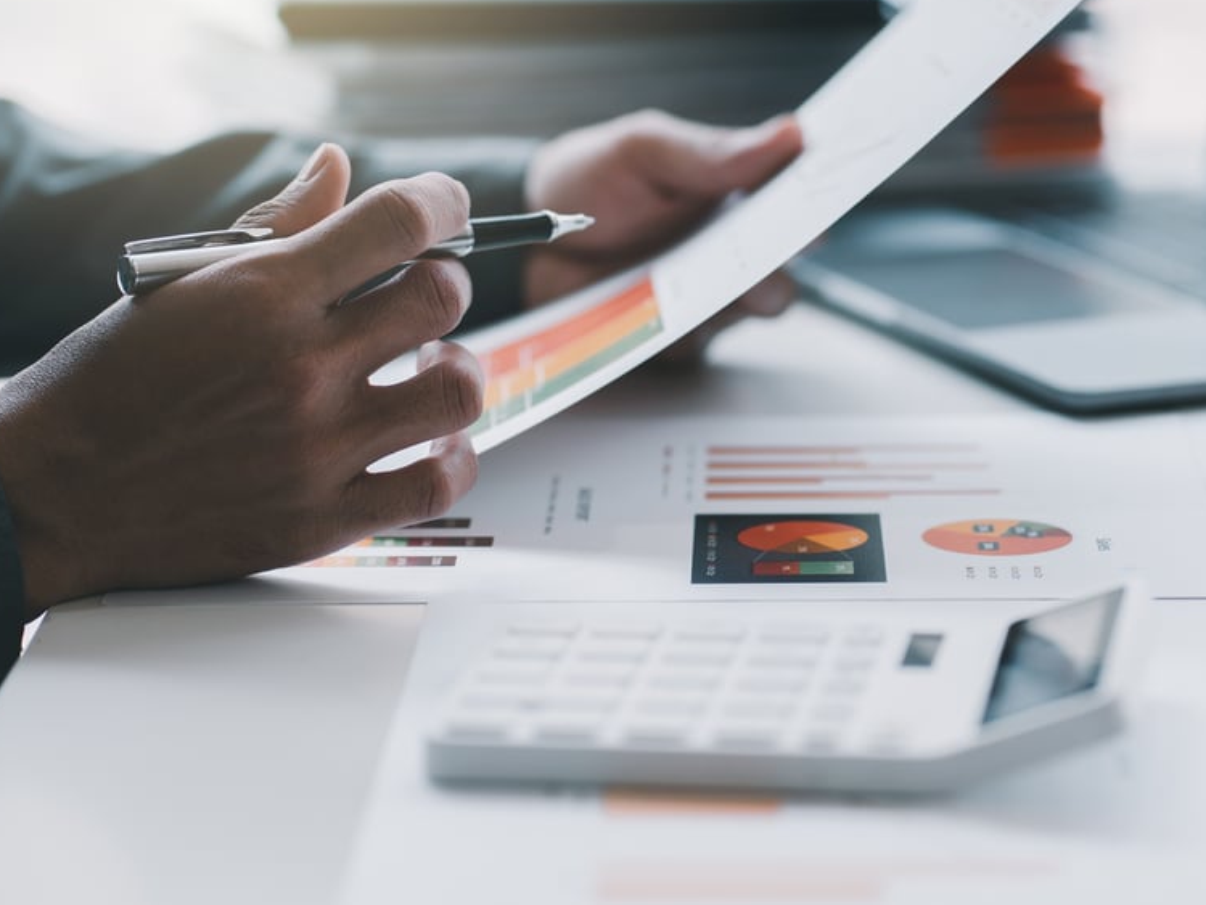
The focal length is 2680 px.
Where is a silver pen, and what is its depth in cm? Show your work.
Pixel: (227, 241)
Edge pixels: (116, 264), (595, 222)
Size in the image = sqrt((595 - 116)^2 + (264 - 222)^2) = 481 px
Physical size ≈ 12.5 cm
Distance from the camera = focal length * physical size / size in the image = 2680 * 12.5 / 481 = 69.6 cm
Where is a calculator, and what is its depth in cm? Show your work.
Pixel: (775, 693)
Edge pixels: (428, 698), (1128, 682)
Size in the image = sqrt((1128 - 428)^2 + (698 - 682)^2) = 700 px
Physical size ≈ 16.2 cm
Distance from the camera = focal length * physical size / size in the image = 2680 * 16.2 / 700 = 62.0 cm
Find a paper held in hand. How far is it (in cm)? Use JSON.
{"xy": [841, 135], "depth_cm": 81.6}
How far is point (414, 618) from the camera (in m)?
0.682
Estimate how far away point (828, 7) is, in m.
1.022
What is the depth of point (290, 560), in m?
0.696
